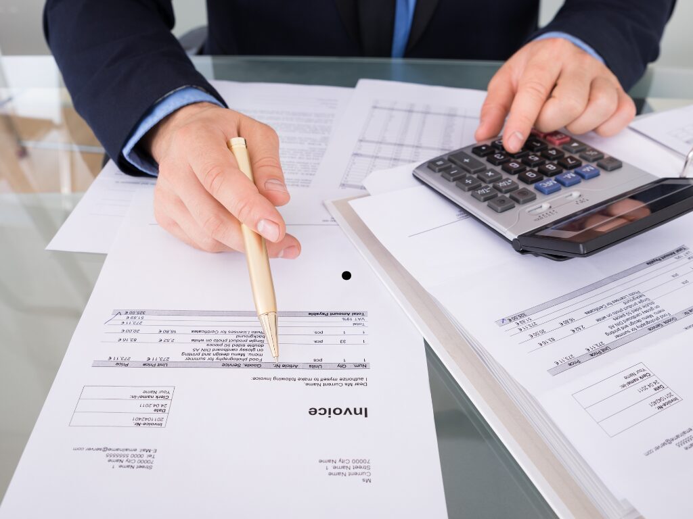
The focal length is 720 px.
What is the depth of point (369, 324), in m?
0.40
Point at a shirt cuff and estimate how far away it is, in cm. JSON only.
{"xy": [155, 118], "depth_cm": 50.7}
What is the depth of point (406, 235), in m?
0.43
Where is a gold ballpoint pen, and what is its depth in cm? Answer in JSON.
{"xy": [257, 261], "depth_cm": 39.4}
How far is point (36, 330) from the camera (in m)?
0.41
